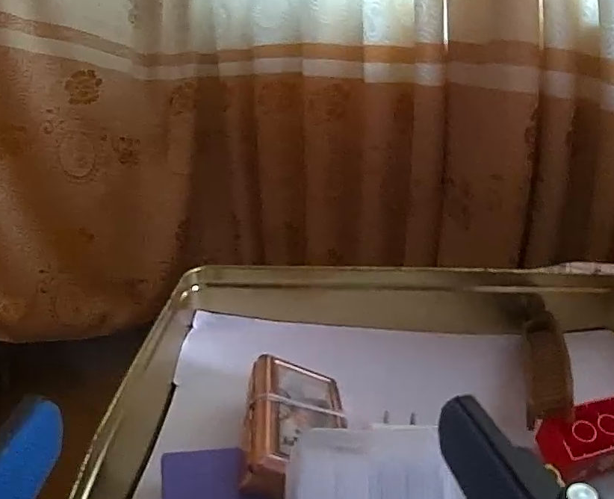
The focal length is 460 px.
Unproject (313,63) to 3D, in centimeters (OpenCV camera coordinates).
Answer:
(1.9, -35.5, 82.2)

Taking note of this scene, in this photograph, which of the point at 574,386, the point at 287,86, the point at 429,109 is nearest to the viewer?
the point at 574,386

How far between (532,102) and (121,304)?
3.119ft

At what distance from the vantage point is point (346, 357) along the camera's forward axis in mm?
244

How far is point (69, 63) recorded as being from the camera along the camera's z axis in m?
0.778

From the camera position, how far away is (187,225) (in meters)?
1.169

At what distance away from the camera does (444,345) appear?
10.07 inches

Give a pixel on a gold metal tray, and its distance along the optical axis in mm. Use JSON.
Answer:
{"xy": [111, 430], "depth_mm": 150}

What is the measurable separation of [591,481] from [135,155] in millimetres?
1040

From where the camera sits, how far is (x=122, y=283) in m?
1.018

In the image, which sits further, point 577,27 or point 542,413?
point 577,27

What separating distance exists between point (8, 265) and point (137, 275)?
0.336 m

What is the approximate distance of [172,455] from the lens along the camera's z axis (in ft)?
0.520

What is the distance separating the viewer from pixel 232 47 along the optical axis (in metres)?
1.010

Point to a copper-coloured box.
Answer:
(291, 422)

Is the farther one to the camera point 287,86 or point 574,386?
point 287,86

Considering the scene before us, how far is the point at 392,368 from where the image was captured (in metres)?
0.238

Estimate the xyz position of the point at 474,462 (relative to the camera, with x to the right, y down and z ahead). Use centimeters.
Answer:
(3.7, 4.5, 8.6)

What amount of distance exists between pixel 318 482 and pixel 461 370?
13.6 cm

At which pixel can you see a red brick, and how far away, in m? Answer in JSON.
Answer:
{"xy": [600, 430], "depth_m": 0.165}
